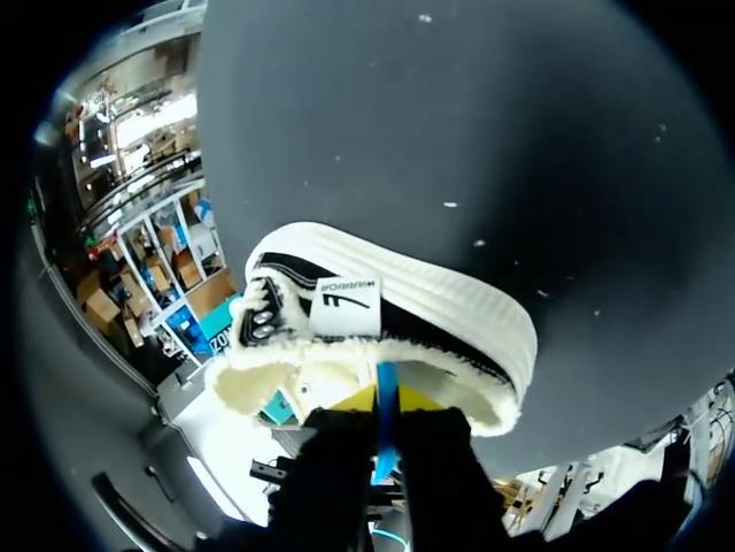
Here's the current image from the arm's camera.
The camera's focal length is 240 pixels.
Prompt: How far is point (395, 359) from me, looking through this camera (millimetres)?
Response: Approx. 98 millimetres.

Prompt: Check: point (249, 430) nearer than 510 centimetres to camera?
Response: Yes.

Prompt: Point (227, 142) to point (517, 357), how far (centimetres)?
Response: Approx. 34.9 centimetres.

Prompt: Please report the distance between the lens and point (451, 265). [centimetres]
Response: Approx. 12.5 centimetres.

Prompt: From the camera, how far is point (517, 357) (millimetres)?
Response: Approx. 92 millimetres.

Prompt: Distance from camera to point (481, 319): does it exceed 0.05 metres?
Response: Yes.

